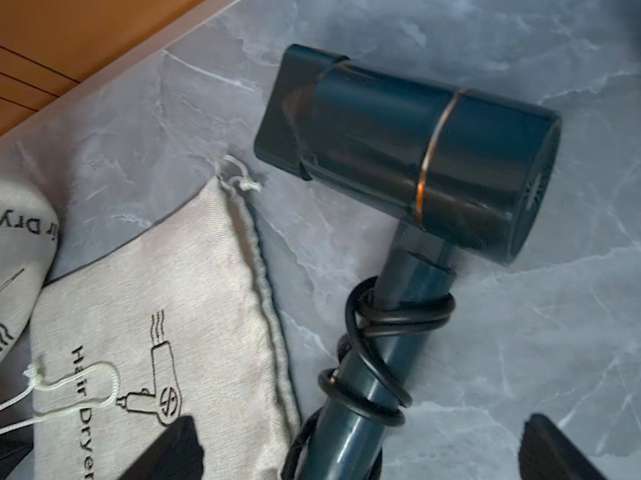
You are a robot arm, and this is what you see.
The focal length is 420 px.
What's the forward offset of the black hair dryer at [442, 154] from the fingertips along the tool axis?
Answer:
about 0.100 meters
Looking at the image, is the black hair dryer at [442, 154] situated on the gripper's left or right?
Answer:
right
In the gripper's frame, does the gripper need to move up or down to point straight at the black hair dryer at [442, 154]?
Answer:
up
